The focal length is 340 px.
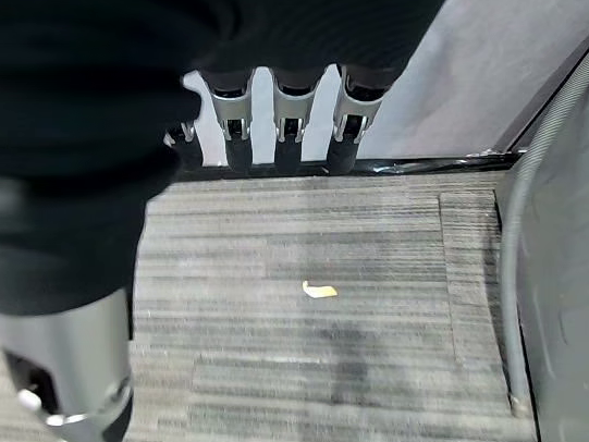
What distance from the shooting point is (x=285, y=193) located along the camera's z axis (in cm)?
71.8

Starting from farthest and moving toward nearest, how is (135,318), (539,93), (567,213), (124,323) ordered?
1. (135,318)
2. (539,93)
3. (567,213)
4. (124,323)

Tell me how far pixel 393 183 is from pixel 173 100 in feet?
2.223

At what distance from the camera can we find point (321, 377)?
566 millimetres

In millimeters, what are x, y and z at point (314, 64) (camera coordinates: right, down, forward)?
(5, -39, 92)

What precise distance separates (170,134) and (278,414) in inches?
21.30

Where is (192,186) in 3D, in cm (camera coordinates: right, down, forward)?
(-22.4, -7.5, 74.4)

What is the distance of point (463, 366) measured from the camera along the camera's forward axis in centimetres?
56.3

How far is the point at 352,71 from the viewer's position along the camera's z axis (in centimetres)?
11.8

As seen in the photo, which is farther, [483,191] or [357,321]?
[483,191]

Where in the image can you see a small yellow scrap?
(319,289)

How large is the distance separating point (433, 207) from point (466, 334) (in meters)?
0.234

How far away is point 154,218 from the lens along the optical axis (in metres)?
0.719

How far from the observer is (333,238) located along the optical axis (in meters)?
0.669

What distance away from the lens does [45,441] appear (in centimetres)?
55.6

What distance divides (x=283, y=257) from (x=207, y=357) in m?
0.231

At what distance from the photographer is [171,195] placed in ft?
2.426

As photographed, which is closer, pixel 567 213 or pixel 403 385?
pixel 567 213
